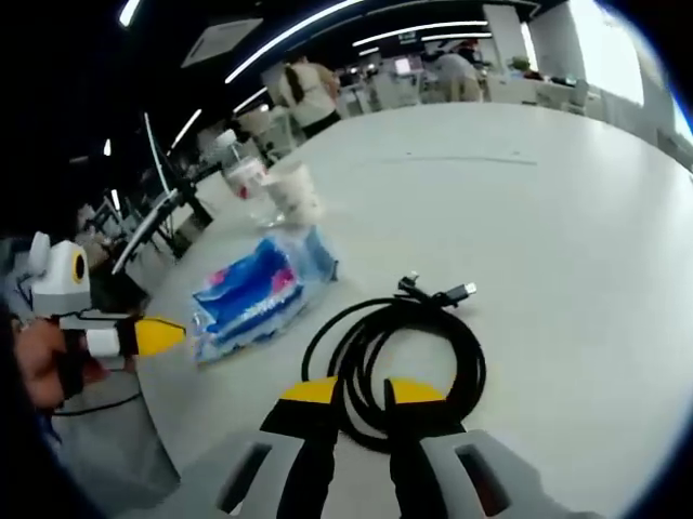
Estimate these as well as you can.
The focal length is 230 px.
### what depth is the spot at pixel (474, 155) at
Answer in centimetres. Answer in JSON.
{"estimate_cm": 31}

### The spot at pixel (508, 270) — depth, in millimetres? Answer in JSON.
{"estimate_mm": 162}

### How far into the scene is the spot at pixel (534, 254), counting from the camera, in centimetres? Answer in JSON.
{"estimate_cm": 16}

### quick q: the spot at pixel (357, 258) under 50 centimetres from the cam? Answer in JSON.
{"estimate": true}

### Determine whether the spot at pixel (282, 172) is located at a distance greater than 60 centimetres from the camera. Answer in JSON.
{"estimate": false}

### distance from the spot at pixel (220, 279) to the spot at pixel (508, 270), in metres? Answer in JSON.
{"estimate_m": 0.32}

